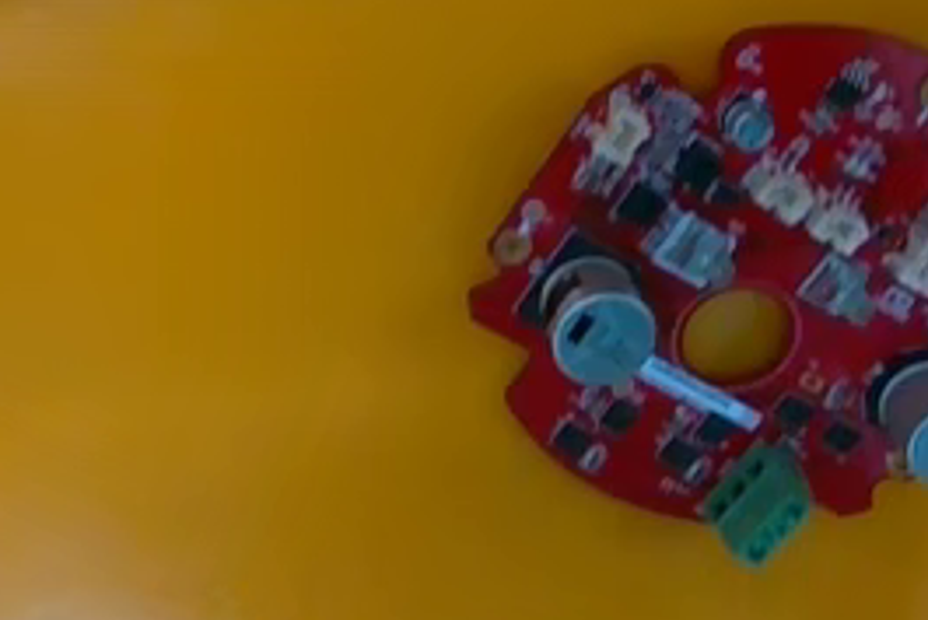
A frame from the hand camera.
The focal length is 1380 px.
Prompt: Edge to edge, how wide is the small green connector?
Response: 1.8 centimeters

